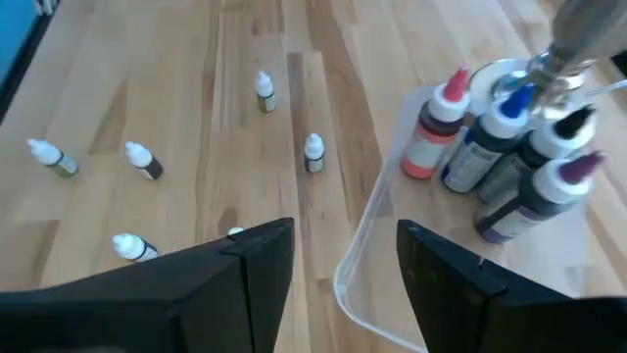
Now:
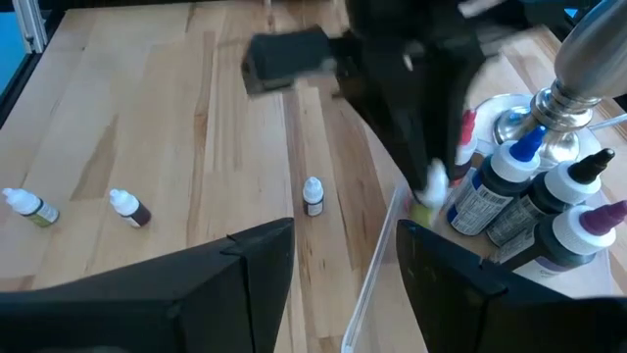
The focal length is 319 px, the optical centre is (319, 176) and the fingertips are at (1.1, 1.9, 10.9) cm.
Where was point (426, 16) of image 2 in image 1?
out of view
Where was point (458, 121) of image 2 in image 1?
[451, 79]
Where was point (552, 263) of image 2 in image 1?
[532, 212]
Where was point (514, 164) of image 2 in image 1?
[504, 121]
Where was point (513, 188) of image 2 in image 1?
[502, 144]
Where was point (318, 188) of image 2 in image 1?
[319, 144]
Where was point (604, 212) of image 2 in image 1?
[581, 162]
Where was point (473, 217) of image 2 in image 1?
[464, 174]
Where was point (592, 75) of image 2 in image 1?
[587, 37]
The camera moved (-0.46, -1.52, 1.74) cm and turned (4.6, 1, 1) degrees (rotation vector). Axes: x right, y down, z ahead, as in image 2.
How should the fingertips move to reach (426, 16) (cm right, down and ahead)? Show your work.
Match in image 1: out of view, so can't triangulate
Depth by eye ~ 16.0 cm
Right of the camera = (x - centre x) * depth / focal length = (426 - 319) * 16.0 / 319 = 5.4 cm
Down from the camera = (y - centre y) * depth / focal length = (16 - 176) * 16.0 / 319 = -8.0 cm
From the fingertips = (right, down, depth) - fingertips = (5.4, -8.0, 16.0) - (1.1, 1.9, 10.9) = (4.3, -9.9, 5.1) cm
If I closed now, would that point be between the fingertips? no
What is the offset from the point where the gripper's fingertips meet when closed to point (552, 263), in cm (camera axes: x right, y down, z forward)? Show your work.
Match in image 1: (532, 212)
Lens distortion: small
Corrected for the turn = (532, 212) rotated by (-4.6, -1, -1) degrees = (527, 234)
Parallax in y = 234 - 263 = -29 px
Pixels from centre = 234 - 176 = 58 px
Depth = (focal length * move down - pixels from centre * move ahead) / parallax = (319 * (-1.52) - 58 * 1.74) / (-29) = (-484.88 - 100.92) / (-29) = -585.8 / (-29) = 20.2 cm
Right of the camera = (x - centre x) * depth / focal length = (552 - 319) * 20.2 / 319 = 14.8 cm
Down from the camera = (y - centre y) * depth / focal length = (263 - 176) * 20.2 / 319 = 5.5 cm
From the fingertips = (right, down, depth) - fingertips = (14.8, 5.5, 20.2) - (1.1, 1.9, 10.9) = (13.7, 3.6, 9.3) cm
If I closed now, would that point be between the fingertips? no
